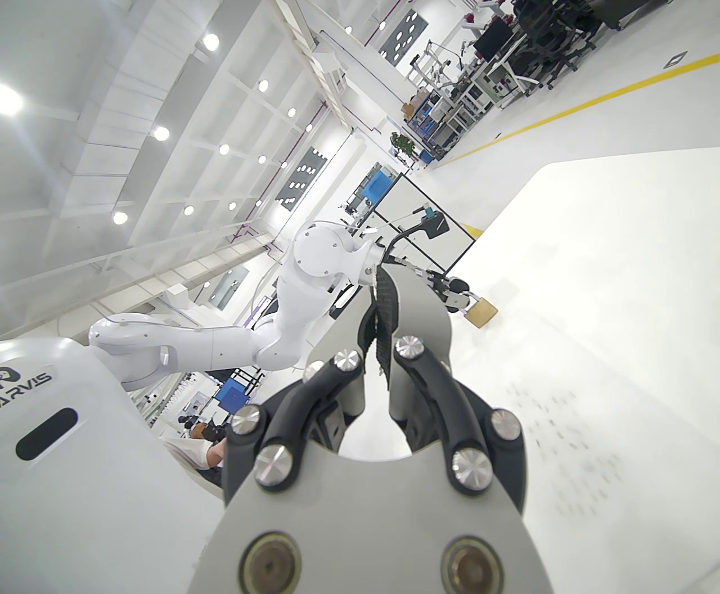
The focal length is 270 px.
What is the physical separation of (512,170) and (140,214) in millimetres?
5036

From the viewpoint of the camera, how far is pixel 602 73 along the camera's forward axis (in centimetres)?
218.0

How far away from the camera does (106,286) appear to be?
4.072m

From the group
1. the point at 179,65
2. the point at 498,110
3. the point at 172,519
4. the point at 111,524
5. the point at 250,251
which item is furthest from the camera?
the point at 250,251

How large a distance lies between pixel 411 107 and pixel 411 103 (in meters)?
0.070

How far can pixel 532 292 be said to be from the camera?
392 mm

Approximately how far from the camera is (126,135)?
2.894m

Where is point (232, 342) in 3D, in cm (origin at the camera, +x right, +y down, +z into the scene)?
(-26.7, 12.2, 55.0)

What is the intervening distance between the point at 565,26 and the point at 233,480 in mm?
4895

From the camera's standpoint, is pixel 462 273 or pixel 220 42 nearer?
pixel 462 273

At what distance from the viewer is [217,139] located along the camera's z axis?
4.243 m

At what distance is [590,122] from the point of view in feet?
6.188

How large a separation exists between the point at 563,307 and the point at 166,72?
4.203 meters

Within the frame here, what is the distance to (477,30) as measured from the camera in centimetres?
434.6

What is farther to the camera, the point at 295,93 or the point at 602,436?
the point at 295,93

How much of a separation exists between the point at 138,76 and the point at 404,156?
4.908m

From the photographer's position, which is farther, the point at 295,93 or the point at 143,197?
the point at 295,93

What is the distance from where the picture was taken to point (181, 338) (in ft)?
1.687

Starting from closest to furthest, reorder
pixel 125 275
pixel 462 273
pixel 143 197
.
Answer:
pixel 462 273 → pixel 143 197 → pixel 125 275

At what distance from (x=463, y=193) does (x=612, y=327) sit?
3698 millimetres

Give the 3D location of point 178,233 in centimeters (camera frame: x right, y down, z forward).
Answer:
(-342.4, -95.8, 489.8)

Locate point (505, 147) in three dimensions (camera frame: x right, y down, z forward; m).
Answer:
(1.826, -1.711, 3.272)

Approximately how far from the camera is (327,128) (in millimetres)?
6041
